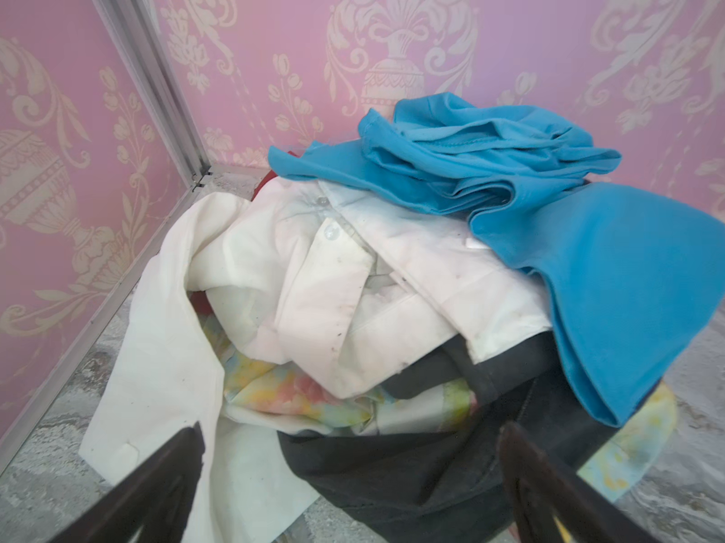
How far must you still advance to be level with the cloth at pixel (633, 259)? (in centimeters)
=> Approximately 10.6 cm.
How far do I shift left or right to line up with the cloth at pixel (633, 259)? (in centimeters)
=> 17.7 cm right.
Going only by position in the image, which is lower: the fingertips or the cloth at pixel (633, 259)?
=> The fingertips.
